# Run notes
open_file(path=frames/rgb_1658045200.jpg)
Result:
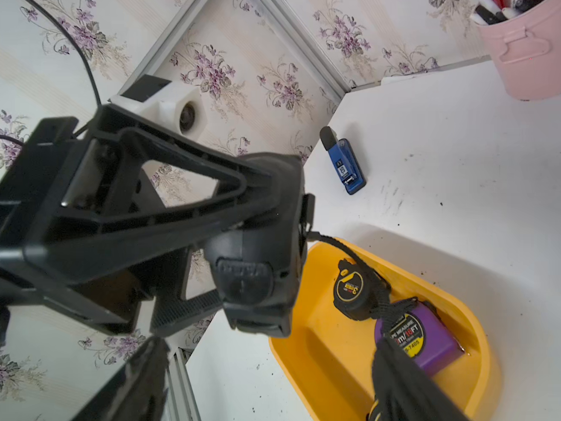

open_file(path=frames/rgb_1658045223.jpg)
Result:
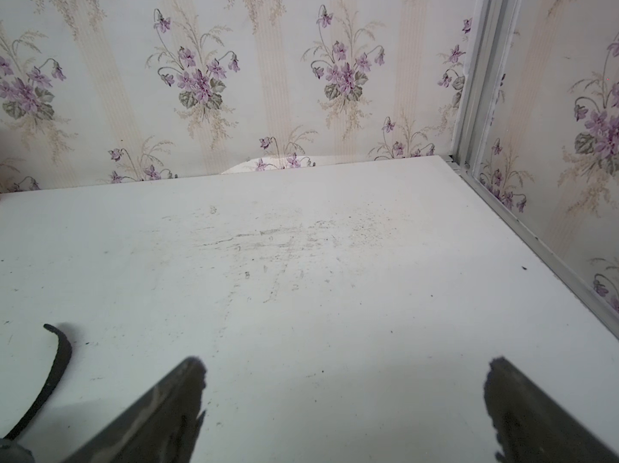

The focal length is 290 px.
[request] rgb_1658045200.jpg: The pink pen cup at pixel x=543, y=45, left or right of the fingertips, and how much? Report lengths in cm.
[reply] That's 30.0 centimetres to the right.
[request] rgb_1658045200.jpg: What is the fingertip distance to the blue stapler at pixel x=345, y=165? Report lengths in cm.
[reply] 44.1 centimetres, roughly.
